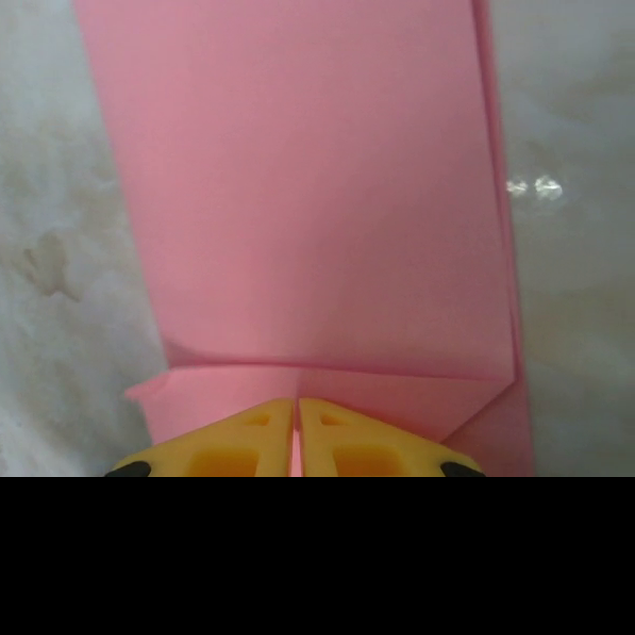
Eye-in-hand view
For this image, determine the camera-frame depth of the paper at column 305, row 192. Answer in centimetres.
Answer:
8.6
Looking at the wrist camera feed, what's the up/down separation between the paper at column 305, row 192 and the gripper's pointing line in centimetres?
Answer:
up 4.7
